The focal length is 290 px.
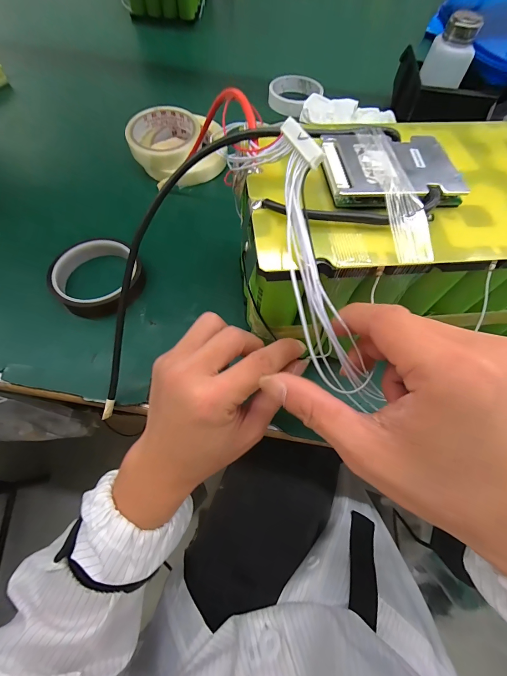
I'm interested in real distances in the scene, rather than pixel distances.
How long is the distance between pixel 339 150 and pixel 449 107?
1.210 ft

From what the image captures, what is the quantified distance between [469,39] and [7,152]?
2.051ft

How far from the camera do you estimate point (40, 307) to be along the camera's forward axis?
1.575 feet

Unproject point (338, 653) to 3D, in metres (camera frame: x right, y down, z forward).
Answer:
(0.061, 0.228, 0.211)

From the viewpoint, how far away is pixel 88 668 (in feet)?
0.728

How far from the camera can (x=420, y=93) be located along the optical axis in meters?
0.405

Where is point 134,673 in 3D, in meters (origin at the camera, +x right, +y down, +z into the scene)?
(-0.122, 0.344, 0.301)

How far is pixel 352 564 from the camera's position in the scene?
1.096ft

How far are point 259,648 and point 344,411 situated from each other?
0.893ft

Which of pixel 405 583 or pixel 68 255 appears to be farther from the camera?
pixel 405 583

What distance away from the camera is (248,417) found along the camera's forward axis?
19.4cm

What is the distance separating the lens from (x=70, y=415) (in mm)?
504

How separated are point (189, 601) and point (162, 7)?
1.025m

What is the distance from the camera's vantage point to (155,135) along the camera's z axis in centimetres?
41.4

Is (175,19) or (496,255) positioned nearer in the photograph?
(496,255)

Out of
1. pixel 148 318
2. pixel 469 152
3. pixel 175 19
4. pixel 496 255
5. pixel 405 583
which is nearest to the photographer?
pixel 496 255

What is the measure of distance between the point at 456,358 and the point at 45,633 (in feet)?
0.983

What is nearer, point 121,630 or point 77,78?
point 121,630

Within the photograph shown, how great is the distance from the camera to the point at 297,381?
0.153 m

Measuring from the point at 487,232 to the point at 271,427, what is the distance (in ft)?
0.680

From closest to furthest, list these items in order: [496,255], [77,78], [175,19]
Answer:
[496,255]
[77,78]
[175,19]

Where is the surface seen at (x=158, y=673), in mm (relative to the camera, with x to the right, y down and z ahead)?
(-93, 328, 287)

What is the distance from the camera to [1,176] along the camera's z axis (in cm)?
40.6
